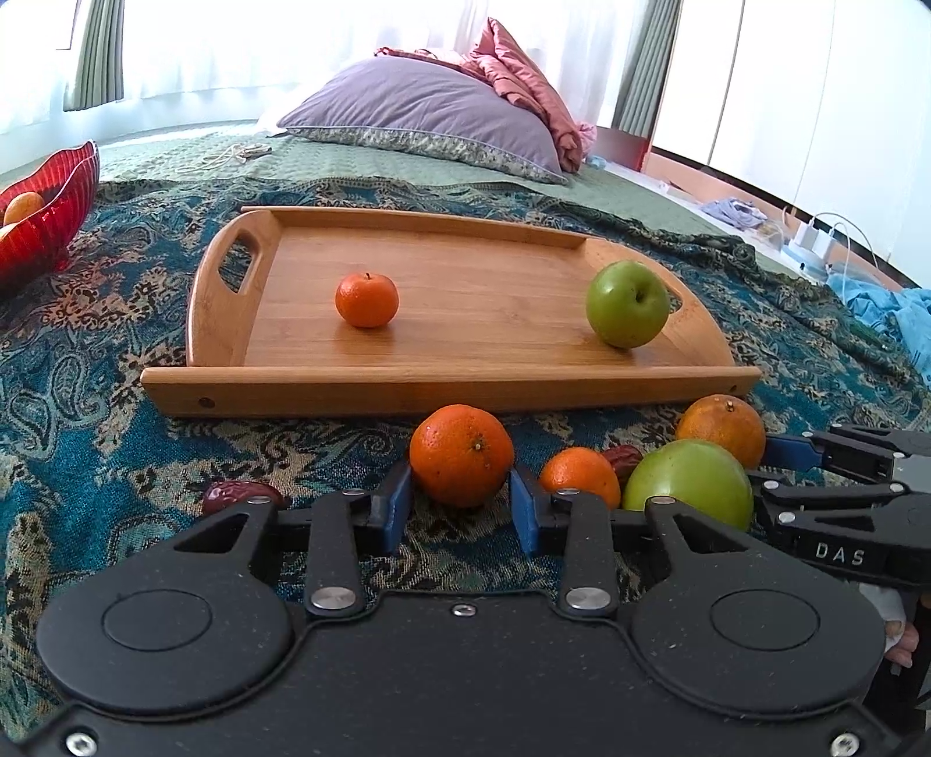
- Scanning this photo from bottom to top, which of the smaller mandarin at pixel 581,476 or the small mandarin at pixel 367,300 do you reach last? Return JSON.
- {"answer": "the small mandarin"}
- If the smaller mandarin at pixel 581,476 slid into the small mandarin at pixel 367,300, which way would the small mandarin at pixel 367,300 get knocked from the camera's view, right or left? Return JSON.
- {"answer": "left"}
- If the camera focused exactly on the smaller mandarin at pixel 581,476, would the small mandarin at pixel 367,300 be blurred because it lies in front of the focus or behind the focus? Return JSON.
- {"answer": "behind the focus"}
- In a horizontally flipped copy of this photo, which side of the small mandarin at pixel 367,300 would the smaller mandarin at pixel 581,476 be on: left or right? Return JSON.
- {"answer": "left"}
